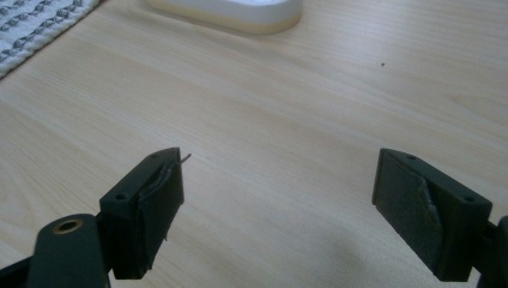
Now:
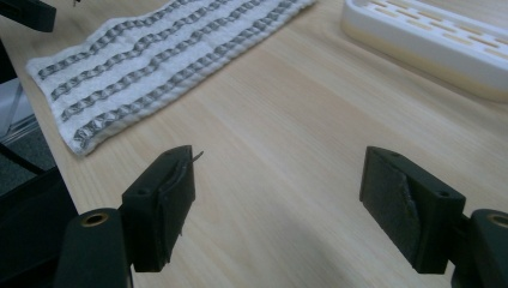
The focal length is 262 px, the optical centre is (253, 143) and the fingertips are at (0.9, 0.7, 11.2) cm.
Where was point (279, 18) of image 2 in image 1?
[84, 3]
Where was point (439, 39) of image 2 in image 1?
out of view
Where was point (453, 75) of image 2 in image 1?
[228, 20]
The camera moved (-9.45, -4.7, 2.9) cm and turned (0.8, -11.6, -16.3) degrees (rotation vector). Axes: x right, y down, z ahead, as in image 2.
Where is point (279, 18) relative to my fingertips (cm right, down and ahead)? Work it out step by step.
Match in image 1: (84, 3)
Lens distortion: small
Without the rotation = (84, 3) rotated by (-0.8, 11.6, 16.3) degrees = (191, -12)
Shift in x = 191 − 279 = -88 px
Pixels from centre = 191 − 253 = -62 px
Depth = (focal length × move right − pixels from centre × move ahead) ÷ shift = (262 × (-9.45) − (-62) × 2.9) ÷ (-88) = (-2475.9 − (-179.8)) ÷ (-88) = -2296.1 ÷ (-88) = 26.1 cm
Right of the camera = (x − centre x) × depth ÷ focal length = (279 − 253) × 26.1 ÷ 262 = 2.6 cm
Down from the camera = (y − centre y) × depth ÷ focal length = (18 − 143) × 26.1 ÷ 262 = -12.5 cm
From the fingertips = (right, down, depth) − fingertips = (2.6, -12.5, 26.1) − (0.9, 0.7, 11.2) = (1.7, -13.2, 14.9) cm
If I closed now, would that point be between the fingertips? no
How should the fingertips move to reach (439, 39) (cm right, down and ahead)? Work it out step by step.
Match in image 1: out of view, so can't triangulate
Depth by eye ≈ 19.0 cm
Right of the camera ≈ 13.6 cm
Down from the camera ≈ -7.7 cm
From the fingertips = (right, down, depth) − fingertips = (13.6, -7.7, 19.0) − (0.9, 0.7, 11.2) = (12.7, -8.4, 7.8) cm
If I closed now, would that point be between the fingertips? no
